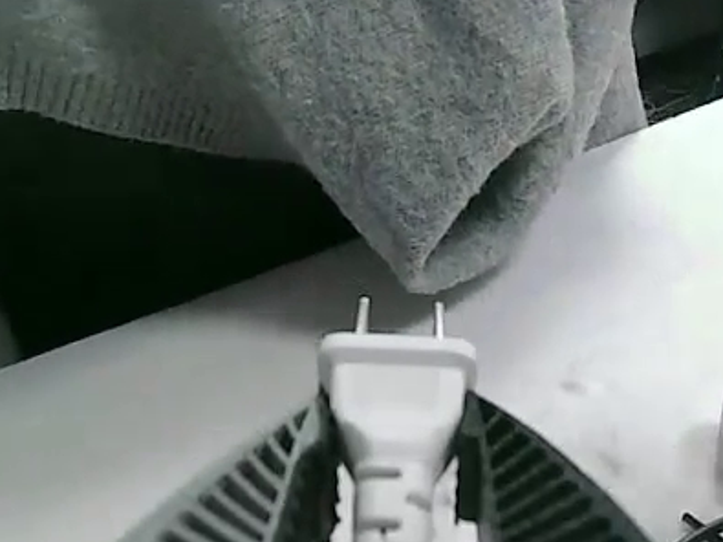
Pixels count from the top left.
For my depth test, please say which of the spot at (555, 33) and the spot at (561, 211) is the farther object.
The spot at (561, 211).
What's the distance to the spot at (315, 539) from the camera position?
11.2 centimeters.
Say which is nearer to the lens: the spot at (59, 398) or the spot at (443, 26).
The spot at (443, 26).
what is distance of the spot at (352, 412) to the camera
12.3 centimeters.
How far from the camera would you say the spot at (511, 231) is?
42.8 centimeters.
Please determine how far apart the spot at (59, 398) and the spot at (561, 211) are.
29.9 centimeters.
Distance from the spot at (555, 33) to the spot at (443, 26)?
5.2 centimeters.
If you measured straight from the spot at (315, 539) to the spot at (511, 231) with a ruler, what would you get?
33.1 centimeters.
